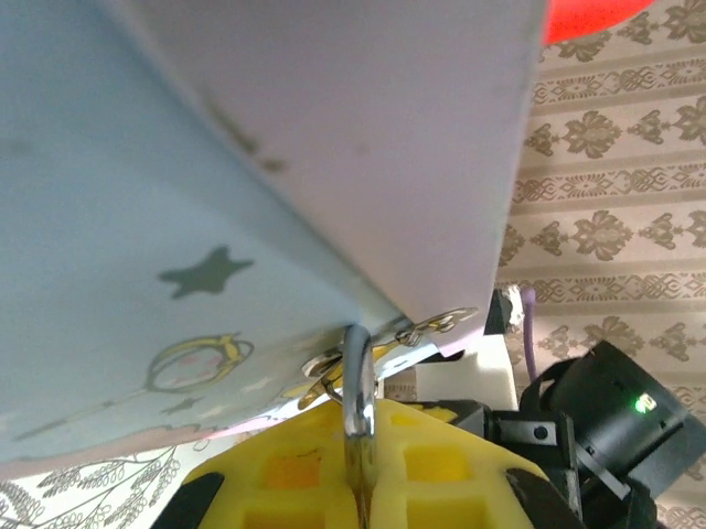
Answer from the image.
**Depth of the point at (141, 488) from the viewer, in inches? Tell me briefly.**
The point at (141, 488) sits 6.1 in from the camera.

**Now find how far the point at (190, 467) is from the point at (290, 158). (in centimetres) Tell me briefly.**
The distance of the point at (290, 158) from the point at (190, 467) is about 17.8 cm.

